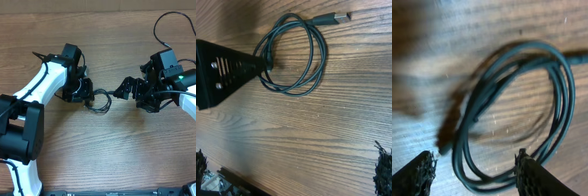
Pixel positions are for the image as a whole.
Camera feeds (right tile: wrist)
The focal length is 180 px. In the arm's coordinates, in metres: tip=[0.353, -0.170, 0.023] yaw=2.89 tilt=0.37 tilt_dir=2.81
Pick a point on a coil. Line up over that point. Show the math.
Coil: pixel (563, 92)
Going straight down, the gripper lands at: (464, 137)
Offset right in the picture ≈ 0.083 m
Offset up in the picture ≈ 0.015 m
Picture right, in the arm's axes = (cos(yaw), sin(yaw)) = (cos(2.89), sin(2.89)) = (-0.969, 0.249)
Picture up, in the arm's axes = (-sin(yaw), cos(yaw)) = (-0.249, -0.969)
Move = offset right * picture right + offset up * picture up = 0.083 * (-0.969, 0.249) + 0.015 * (-0.249, -0.969) = (-0.084, 0.006) m
Goal = tip + move = (0.353, -0.170) + (-0.084, 0.006) = (0.269, -0.164) m
Distance to move = sqrt((-0.084)^2 + 0.006^2) = 0.084 m
Lined up before moving (within 0.02 m)? 0.084 >= 0.02, so no
